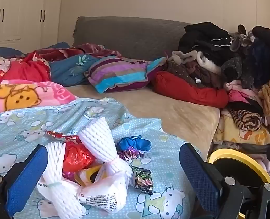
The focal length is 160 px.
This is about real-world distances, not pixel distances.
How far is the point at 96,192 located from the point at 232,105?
100.9cm

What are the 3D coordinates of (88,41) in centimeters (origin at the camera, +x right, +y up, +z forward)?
(-61.5, 94.5, 200.3)

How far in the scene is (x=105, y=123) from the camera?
0.288 metres

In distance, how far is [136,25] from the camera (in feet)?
5.536

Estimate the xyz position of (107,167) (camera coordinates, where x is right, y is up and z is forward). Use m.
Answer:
(-0.047, -0.107, 0.282)

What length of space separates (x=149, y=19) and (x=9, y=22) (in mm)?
2186

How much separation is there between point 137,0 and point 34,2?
180.5 cm

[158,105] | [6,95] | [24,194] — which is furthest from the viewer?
[158,105]

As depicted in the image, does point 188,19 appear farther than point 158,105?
Yes

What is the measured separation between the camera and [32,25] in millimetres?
2095

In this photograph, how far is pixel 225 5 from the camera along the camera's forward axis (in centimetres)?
129.4

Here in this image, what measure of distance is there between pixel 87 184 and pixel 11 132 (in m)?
0.306

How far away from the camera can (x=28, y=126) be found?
16.93 inches

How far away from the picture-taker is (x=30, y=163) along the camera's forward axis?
76mm

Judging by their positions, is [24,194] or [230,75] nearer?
[24,194]

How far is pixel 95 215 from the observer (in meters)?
0.233

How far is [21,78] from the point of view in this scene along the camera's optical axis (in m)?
0.648
